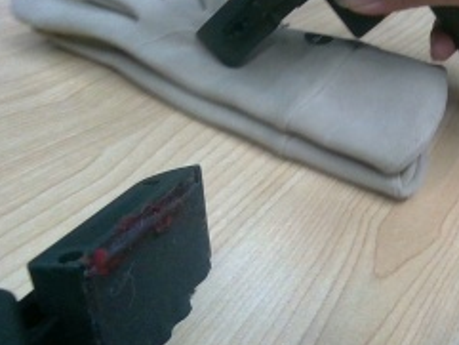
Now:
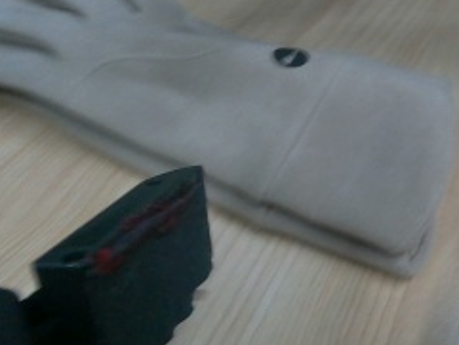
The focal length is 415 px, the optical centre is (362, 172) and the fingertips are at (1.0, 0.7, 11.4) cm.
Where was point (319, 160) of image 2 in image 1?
[334, 103]
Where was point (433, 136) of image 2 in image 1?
[427, 93]
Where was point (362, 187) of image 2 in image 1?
[368, 123]
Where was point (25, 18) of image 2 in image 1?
out of view
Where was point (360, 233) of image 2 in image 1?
[363, 153]
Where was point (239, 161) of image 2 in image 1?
[270, 100]
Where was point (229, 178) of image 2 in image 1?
[260, 111]
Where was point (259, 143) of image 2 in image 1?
[288, 91]
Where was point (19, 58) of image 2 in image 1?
[106, 16]
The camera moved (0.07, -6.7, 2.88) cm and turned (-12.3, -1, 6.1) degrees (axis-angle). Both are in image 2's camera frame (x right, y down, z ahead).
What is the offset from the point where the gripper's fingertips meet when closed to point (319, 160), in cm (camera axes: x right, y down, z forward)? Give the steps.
Same point in image 1: (334, 103)
Lens distortion: small
Corrected for the turn = (334, 103) rotated by (12.3, 1, -6.1) degrees = (327, 10)
Parallax in y = 10 - 160 = -150 px
Pixels from centre = 10 - 172 = -162 px
Depth = (focal length * move down - pixels from centre * move ahead) / parallax = (415 * (-6.7) - (-162) * 2.88) / (-150) = (-2780.5 - (-466.56)) / (-150) = -2313.94 / (-150) = 15.4 cm
Right of the camera = (x - centre x) * depth / focal length = (319 - 362) * 15.4 / 415 = -1.6 cm
Down from the camera = (y - centre y) * depth / focal length = (160 - 172) * 15.4 / 415 = -0.4 cm
From the fingertips = (right, down, depth) - fingertips = (-1.6, -0.4, 15.4) - (1.0, 0.7, 11.4) = (-2.6, -1.1, 4.0) cm
Would closing now pinch that exact spot? no
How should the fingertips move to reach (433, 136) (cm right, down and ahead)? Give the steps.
Same point in image 1: (427, 93)
Lens distortion: small
Corrected for the turn = (427, 93) rotated by (12.3, 1, -6.1) degrees = (425, -13)
Parallax in y = -13 - 136 = -149 px
Pixels from centre = -13 - 172 = -185 px
Depth = (focal length * move down - pixels from centre * move ahead) / parallax = (415 * (-6.7) - (-185) * 2.88) / (-149) = (-2780.5 - (-532.8)) / (-149) = -2247.7 / (-149) = 15.1 cm
Right of the camera = (x - centre x) * depth / focal length = (433 - 362) * 15.1 / 415 = 2.6 cm
Down from the camera = (y - centre y) * depth / focal length = (136 - 172) * 15.1 / 415 = -1.3 cm
From the fingertips = (right, down, depth) - fingertips = (2.6, -1.3, 15.1) - (1.0, 0.7, 11.4) = (1.6, -2.0, 3.7) cm
Would closing now pinch that exact spot? no
